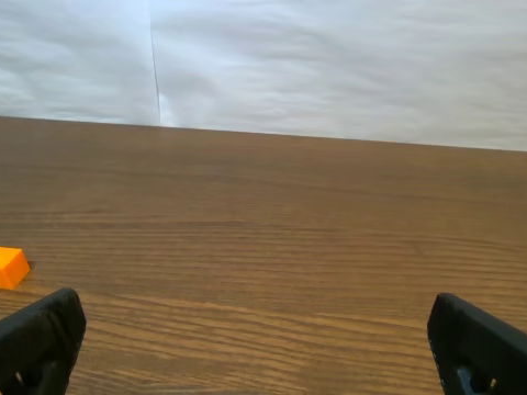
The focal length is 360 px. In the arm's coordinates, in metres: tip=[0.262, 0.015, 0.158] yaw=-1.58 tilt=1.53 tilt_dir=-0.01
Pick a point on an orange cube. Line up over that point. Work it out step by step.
Orange cube: pixel (3, 264)
Where the gripper would land: below the image
Offset right in the image: about -0.217 m
Offset up in the image: about 0.166 m
Image right, in the arm's axes = (cos(yaw), sin(yaw)) = (cos(-1.58), sin(-1.58)) = (-0.009, -1.000)
Image up, in the arm's axes = (-sin(yaw), cos(yaw)) = (1.000, -0.009)
Move = offset right * image right + offset up * image up = -0.217 * (-0.009, -1.000) + 0.166 * (1.000, -0.009) = (0.168, 0.216) m
New position = tip + move = (0.262, 0.015) + (0.168, 0.216) = (0.430, 0.231) m
Length of the move = sqrt(0.168^2 + 0.216^2) = 0.274 m
Lined up before the move (within 0.02 m)? 0.274 >= 0.02, so no
